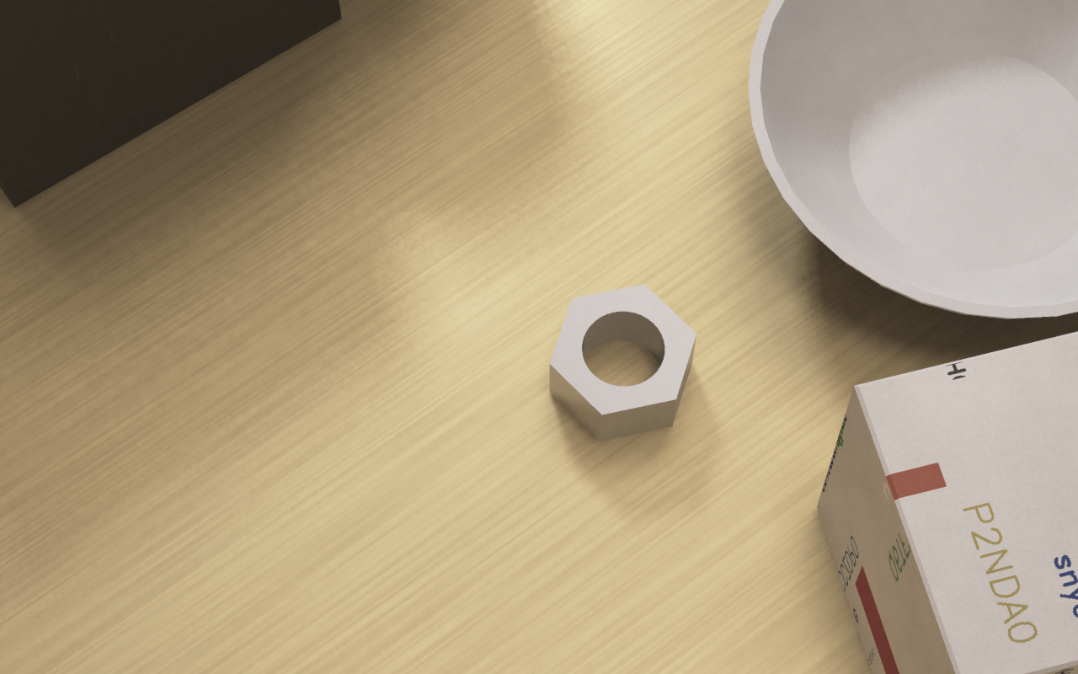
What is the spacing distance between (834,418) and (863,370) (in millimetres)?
16

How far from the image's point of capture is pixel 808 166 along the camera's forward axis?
1.872ft

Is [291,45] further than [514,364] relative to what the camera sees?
Yes

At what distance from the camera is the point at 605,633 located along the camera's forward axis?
532mm

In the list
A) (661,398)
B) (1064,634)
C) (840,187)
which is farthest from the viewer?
(840,187)

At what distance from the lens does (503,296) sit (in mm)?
571

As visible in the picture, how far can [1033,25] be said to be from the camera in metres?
0.595

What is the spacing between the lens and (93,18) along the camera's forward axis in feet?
1.767

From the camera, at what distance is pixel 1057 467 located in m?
0.471

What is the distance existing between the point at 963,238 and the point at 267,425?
0.184 m

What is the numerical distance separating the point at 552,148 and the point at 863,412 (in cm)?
14.6

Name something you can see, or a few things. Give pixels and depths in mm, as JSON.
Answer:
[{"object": "nut", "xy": [629, 324], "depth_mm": 557}]

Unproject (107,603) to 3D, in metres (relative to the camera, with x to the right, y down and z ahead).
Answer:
(-0.104, 0.064, 0.536)

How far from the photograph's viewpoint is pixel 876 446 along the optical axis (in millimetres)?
474

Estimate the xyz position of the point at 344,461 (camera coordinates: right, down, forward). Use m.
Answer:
(-0.048, 0.031, 0.552)

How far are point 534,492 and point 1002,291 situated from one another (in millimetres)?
128

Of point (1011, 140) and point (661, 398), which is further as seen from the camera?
point (1011, 140)

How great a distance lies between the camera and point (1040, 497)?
0.468 metres
